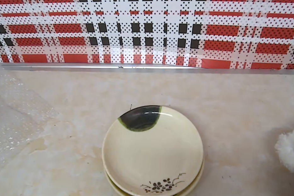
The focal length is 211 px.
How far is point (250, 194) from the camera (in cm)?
30.2
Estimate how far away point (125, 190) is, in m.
0.28
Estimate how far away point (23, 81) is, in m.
0.49
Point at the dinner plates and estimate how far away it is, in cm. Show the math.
Pixel: (152, 154)
Edge pixels: (101, 156), (203, 156)
Apparent size = 203 - 101 = 102 px
Physical size: about 15.4 cm
Depth = focal length * physical size / apparent size = 211 * 15.4 / 102 = 31.9 cm
